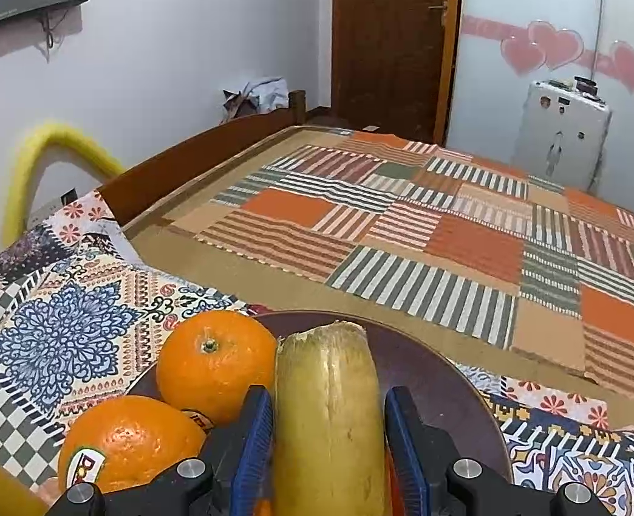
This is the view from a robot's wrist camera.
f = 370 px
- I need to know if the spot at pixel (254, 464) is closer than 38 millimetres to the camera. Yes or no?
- No.
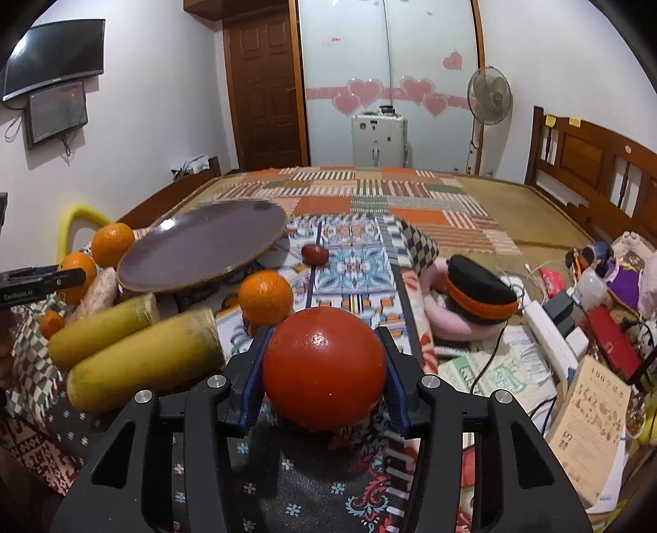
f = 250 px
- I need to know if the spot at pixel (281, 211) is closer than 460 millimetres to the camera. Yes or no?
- Yes.
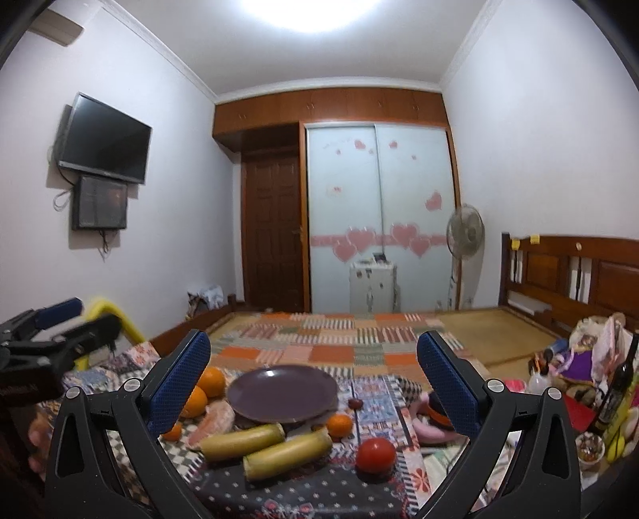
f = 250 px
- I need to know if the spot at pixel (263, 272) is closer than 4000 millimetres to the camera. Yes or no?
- Yes.
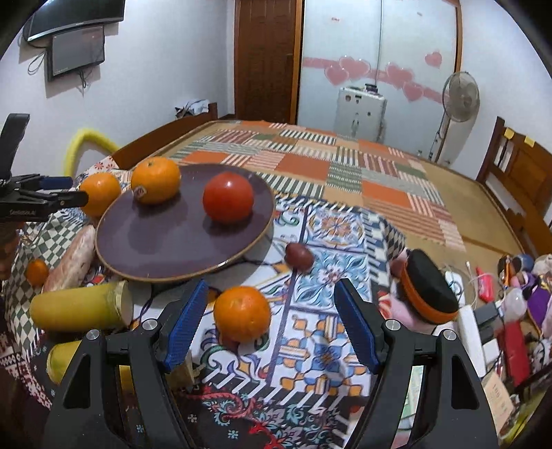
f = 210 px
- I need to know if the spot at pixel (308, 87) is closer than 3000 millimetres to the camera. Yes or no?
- Yes.
